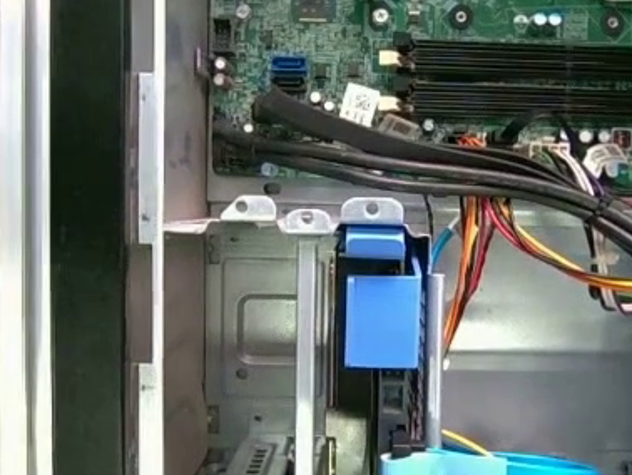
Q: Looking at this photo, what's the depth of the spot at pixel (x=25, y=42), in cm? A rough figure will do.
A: Its depth is about 35 centimeters.
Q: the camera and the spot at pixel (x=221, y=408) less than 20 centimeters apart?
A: No
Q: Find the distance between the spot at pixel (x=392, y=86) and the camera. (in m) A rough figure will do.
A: The spot at pixel (x=392, y=86) sits about 0.32 meters away.
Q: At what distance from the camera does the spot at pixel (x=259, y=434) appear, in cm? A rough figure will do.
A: It's roughly 34 centimeters from the lens.
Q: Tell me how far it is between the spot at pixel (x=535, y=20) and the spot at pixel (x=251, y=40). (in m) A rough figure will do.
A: It's about 0.14 meters.
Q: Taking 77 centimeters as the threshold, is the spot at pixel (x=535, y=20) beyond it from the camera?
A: No
